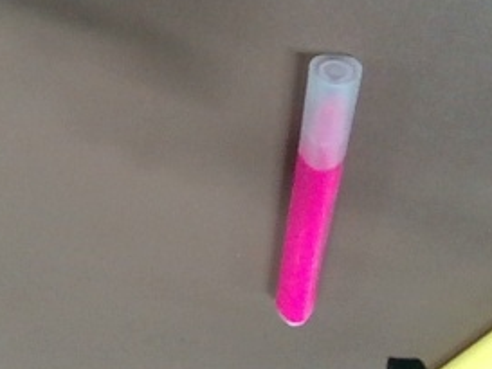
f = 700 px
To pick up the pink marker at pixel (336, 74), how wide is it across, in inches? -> About 0.6 inches.
